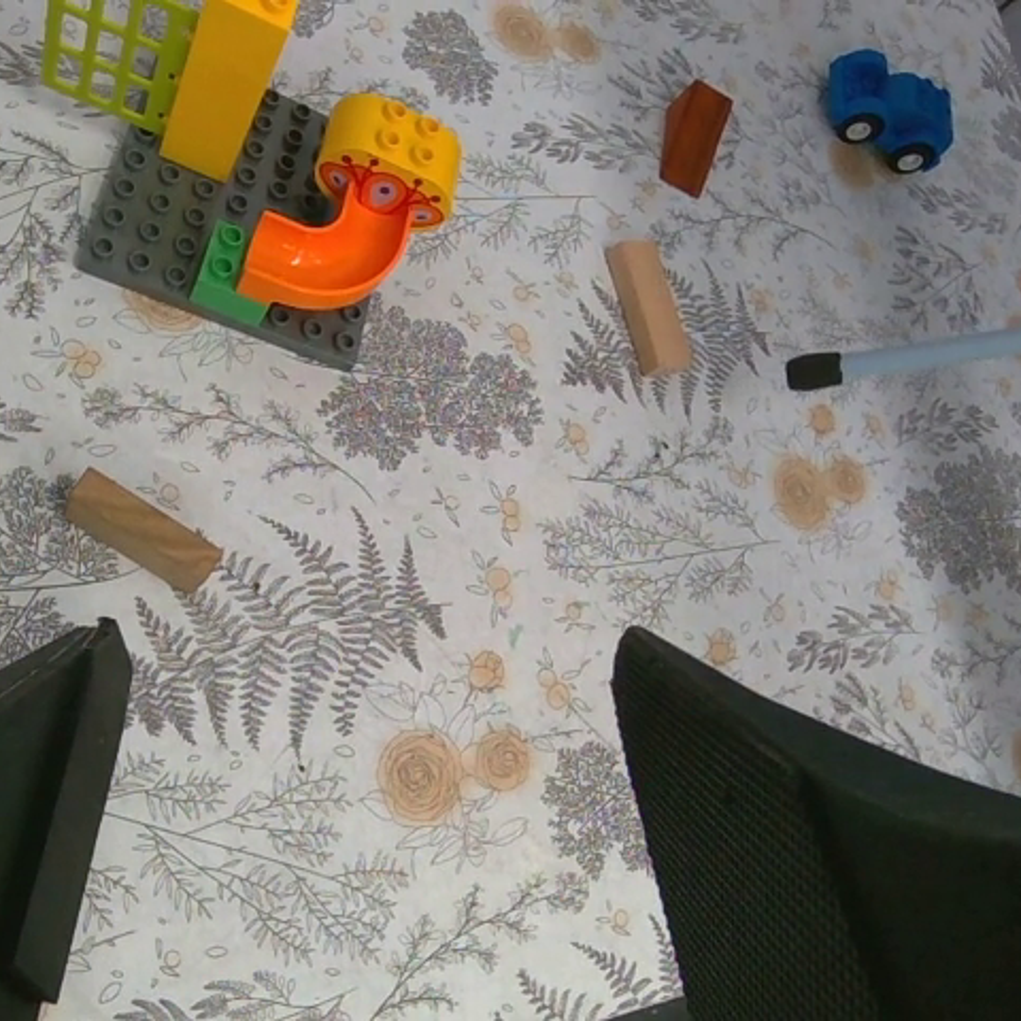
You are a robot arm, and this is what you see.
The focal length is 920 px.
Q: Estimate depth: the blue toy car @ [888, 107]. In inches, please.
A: 24
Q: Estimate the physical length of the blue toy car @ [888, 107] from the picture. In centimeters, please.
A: 9
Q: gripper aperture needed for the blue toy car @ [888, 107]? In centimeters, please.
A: 5
